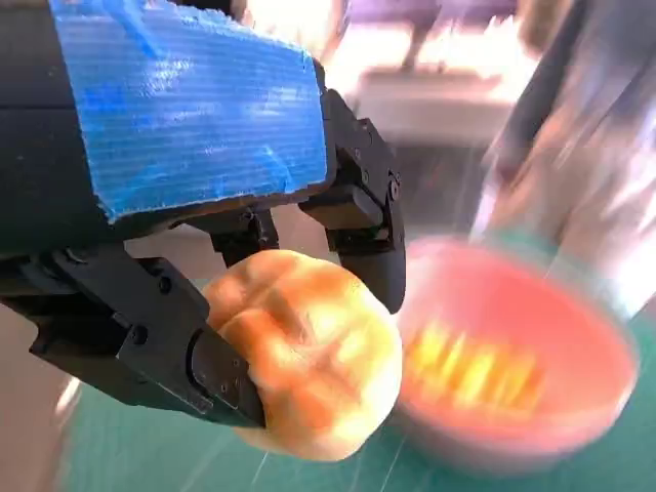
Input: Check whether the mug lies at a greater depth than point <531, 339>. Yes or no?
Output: not in view
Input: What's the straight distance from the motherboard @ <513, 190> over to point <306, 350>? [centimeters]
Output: not in view
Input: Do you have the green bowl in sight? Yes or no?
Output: no
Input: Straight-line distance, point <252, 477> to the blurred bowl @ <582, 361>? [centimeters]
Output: 26.7
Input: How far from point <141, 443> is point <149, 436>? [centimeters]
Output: 0.7
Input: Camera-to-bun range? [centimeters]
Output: 10.7
